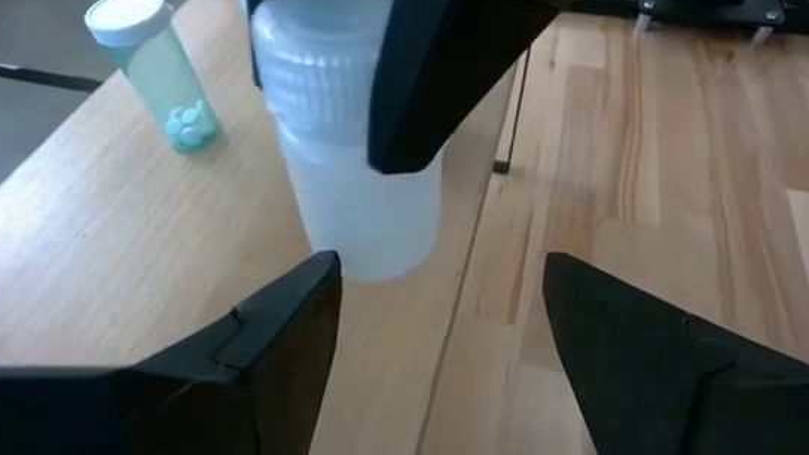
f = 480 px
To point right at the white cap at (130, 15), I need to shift 10.6 cm left and 5.6 cm up.
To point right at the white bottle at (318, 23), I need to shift 2.6 cm left and 5.4 cm up.
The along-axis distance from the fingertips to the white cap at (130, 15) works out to 7.8 cm.
